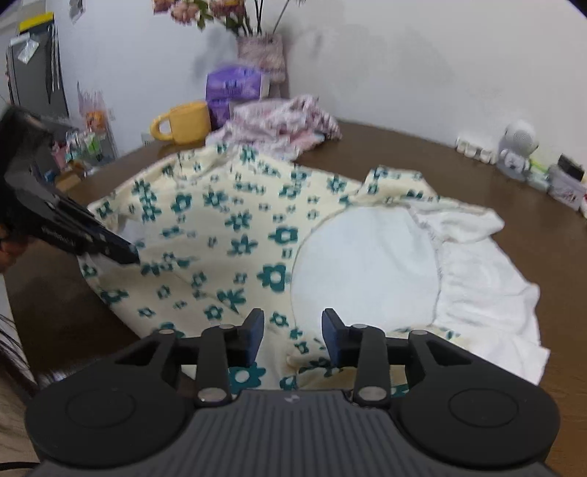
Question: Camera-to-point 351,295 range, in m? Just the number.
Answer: 0.23

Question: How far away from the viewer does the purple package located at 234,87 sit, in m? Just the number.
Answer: 0.54

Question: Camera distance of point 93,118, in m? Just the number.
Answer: 1.32

